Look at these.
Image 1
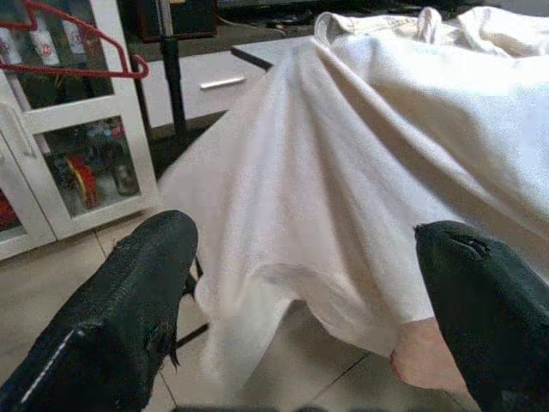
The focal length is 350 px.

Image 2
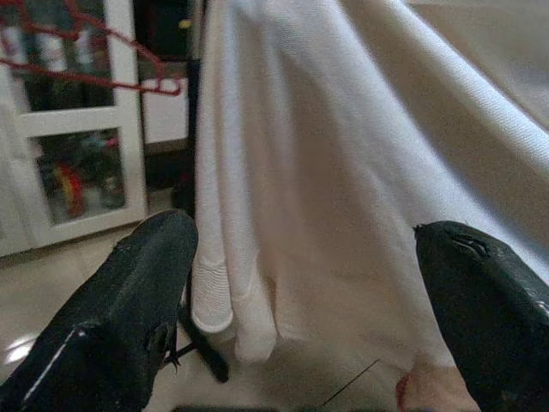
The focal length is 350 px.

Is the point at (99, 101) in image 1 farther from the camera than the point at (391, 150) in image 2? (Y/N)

Y

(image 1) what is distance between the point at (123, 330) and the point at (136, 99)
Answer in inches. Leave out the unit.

42.3

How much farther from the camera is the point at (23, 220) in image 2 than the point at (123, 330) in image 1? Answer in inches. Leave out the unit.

35.9

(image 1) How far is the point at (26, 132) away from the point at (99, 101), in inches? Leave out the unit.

7.7

